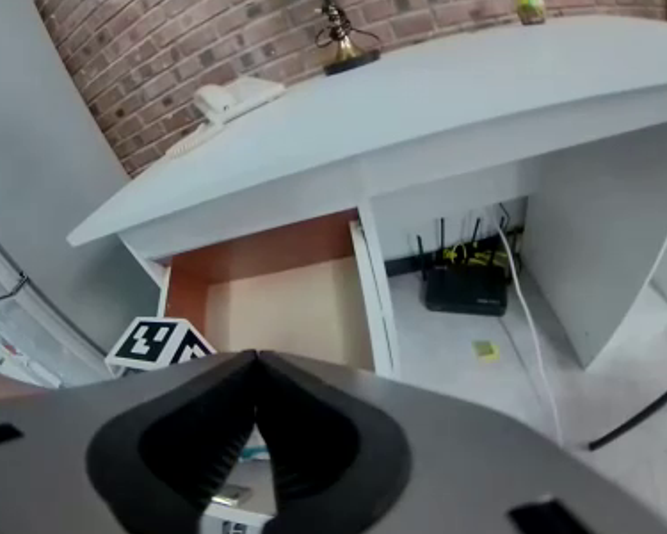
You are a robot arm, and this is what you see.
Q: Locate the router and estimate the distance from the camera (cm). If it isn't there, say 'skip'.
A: (468, 285), 90 centimeters
